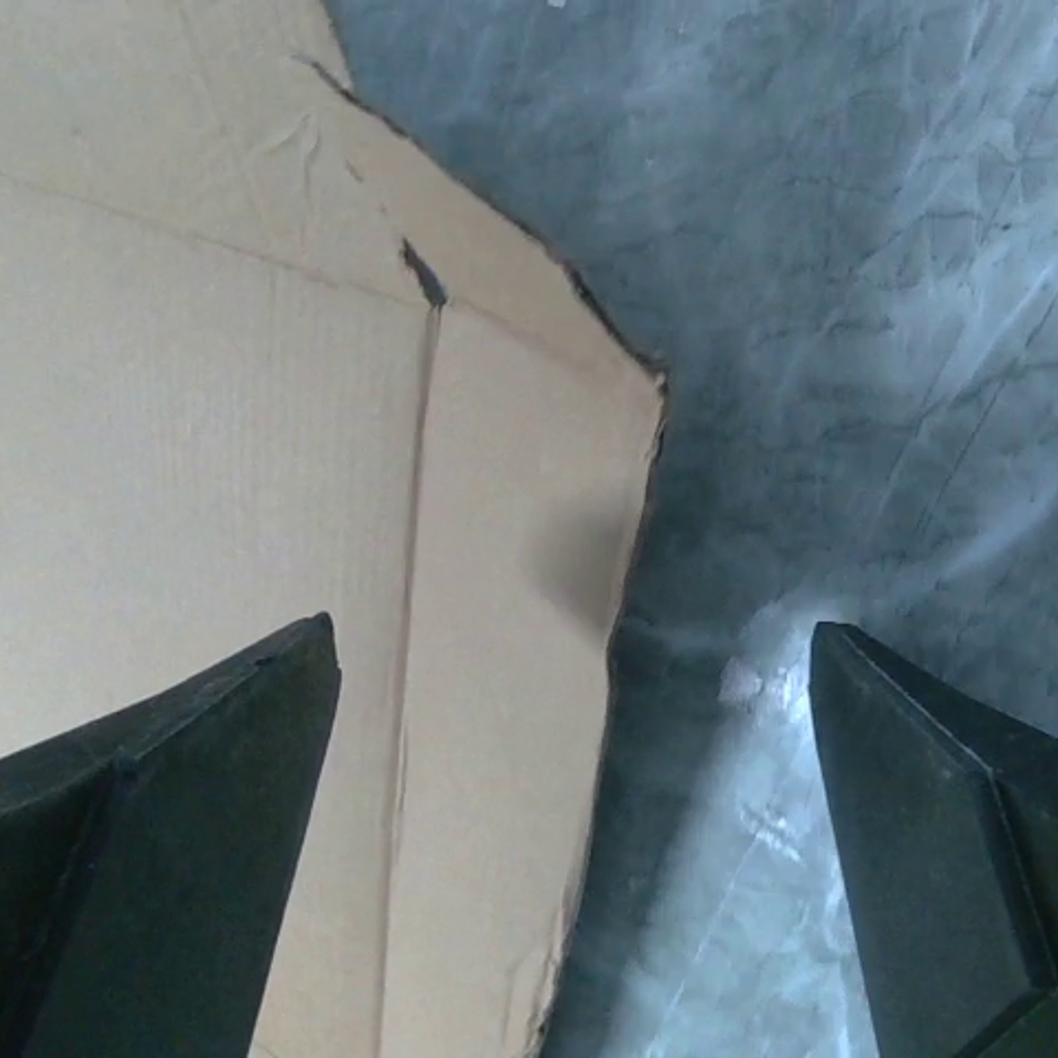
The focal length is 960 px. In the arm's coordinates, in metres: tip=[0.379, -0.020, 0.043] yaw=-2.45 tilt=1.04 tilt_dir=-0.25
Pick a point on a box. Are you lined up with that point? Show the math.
Box: pixel (285, 402)
Spot straight below the gripper: (709, 615)
Gap right in the picture: about -0.070 m
Gap up in the picture: about 0.039 m
Picture right, in the arm's axes = (cos(yaw), sin(yaw)) = (cos(-2.45), sin(-2.45)) = (-0.770, -0.638)
Picture up, in the arm's axes = (-sin(yaw), cos(yaw)) = (0.638, -0.770)
Move = gap right * picture right + gap up * picture up = -0.070 * (-0.770, -0.638) + 0.039 * (0.638, -0.770) = (0.079, 0.015) m
Target = tip + move = (0.379, -0.020) + (0.079, 0.015) = (0.458, -0.005) m
Distance to move = sqrt(0.079^2 + 0.015^2) = 0.080 m
Lined up (within 0.02 m)? 0.080 >= 0.02, so no
